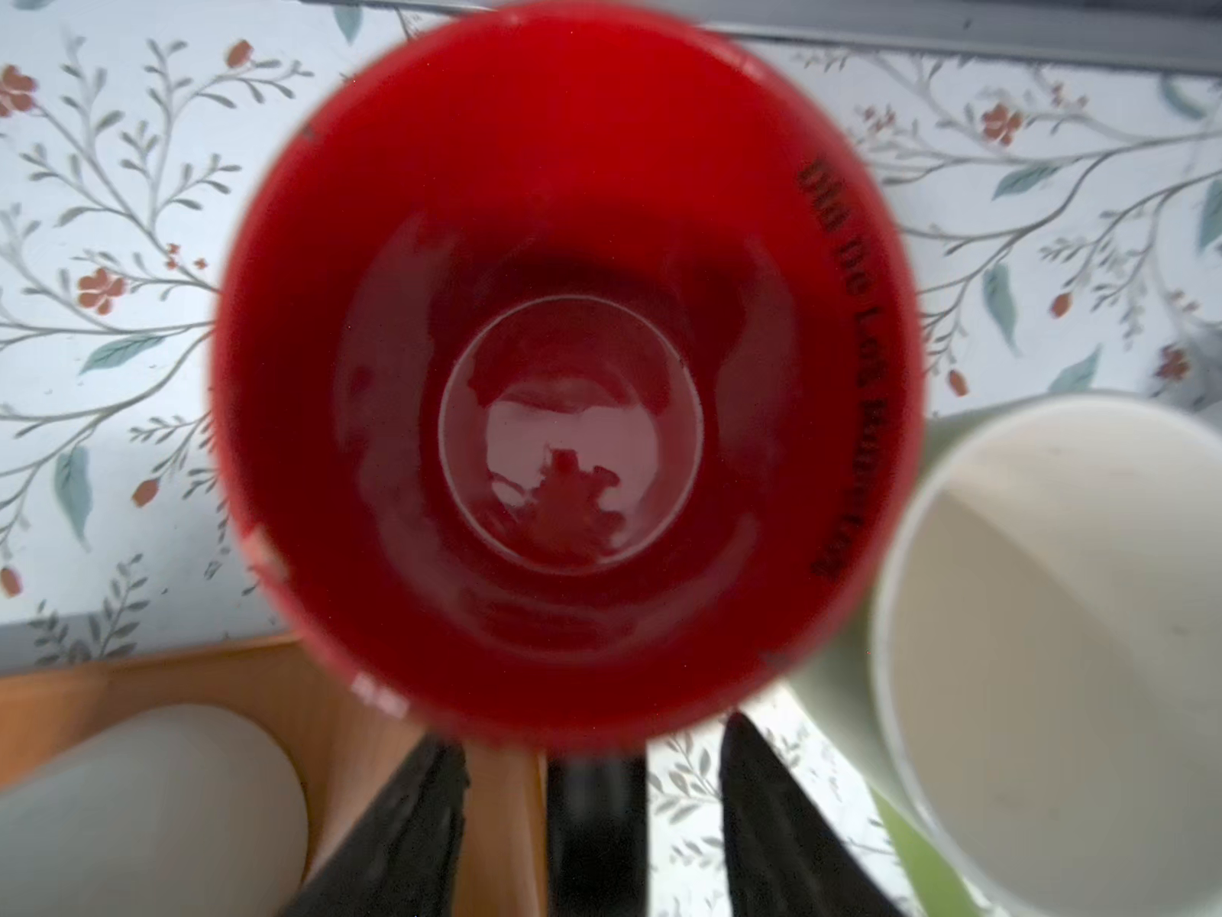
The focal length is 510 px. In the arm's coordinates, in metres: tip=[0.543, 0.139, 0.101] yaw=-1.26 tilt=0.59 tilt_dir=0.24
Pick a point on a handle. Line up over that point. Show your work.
Handle: at (597, 788)
Going straight down, the gripper lands at: (587, 740)
Error right in the picture ≈ 0.001 m
Error up in the picture ≈ -0.001 m
Picture right, in the arm's axes = (cos(yaw), sin(yaw)) = (cos(-1.26), sin(-1.26)) = (0.306, -0.952)
Picture up, in the arm's axes = (-sin(yaw), cos(yaw)) = (0.952, 0.306)
Move = error right × picture right + error up × picture up = 0.001 × (0.306, -0.952) + (-0.001) × (0.952, 0.306) = (-0.001, -0.001) m
Goal = tip + move = (0.543, 0.139) + (-0.001, -0.001) = (0.542, 0.138) m
Length of the move = √((-0.001)² + (-0.001)²) = 0.001 m
Lined up before moving (within 0.02 m)? 0.001 < 0.02, so yes
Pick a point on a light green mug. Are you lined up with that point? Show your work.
Light green mug: at (1071, 670)
Going straight down, the gripper lands at: (587, 740)
Error right in the picture ≈ 0.111 m
Error up in the picture ≈ 0.004 m
Picture right, in the arm's axes = (cos(yaw), sin(yaw)) = (cos(-1.26), sin(-1.26)) = (0.306, -0.952)
Picture up, in the arm's axes = (-sin(yaw), cos(yaw)) = (0.952, 0.306)
Move = error right × picture right + error up × picture up = 0.111 × (0.306, -0.952) + 0.004 × (0.952, 0.306) = (0.038, -0.104) m
Goal = tip + move = (0.543, 0.139) + (0.038, -0.104) = (0.581, 0.035) m
Length of the move = √(0.038² + (-0.104)²) = 0.111 m
Lined up (within 0.02 m)? 0.111 ≥ 0.02, so no
